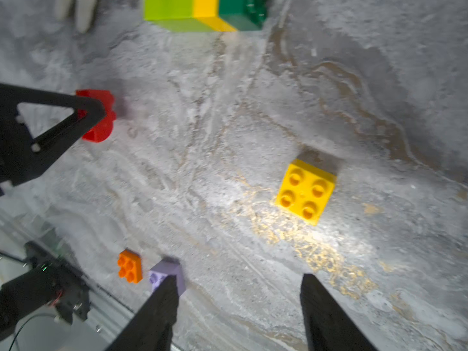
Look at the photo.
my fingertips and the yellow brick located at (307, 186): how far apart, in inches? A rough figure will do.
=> 3 in.
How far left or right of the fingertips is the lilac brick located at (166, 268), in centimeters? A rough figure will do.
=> 9 cm to the left.
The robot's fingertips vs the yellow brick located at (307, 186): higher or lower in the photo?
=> Lower.
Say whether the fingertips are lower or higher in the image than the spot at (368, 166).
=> Lower.
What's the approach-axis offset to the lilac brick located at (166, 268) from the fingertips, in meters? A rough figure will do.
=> 0.10 m.
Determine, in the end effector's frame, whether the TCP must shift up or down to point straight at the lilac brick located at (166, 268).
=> Down.
